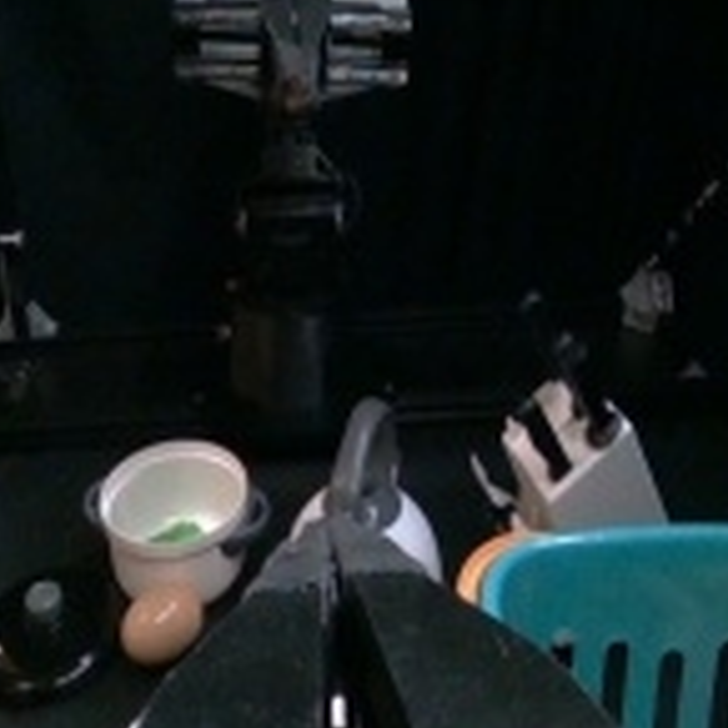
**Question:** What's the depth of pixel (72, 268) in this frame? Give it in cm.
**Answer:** 89.8 centimeters.

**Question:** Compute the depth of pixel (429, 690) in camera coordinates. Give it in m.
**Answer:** 0.087 meters.

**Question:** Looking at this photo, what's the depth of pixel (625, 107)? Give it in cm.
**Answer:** 86.7 centimeters.

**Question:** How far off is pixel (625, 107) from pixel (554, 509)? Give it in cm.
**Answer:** 48.1 centimeters.

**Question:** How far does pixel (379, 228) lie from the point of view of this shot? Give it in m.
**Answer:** 0.897 meters.

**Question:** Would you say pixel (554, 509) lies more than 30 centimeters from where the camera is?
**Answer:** Yes.

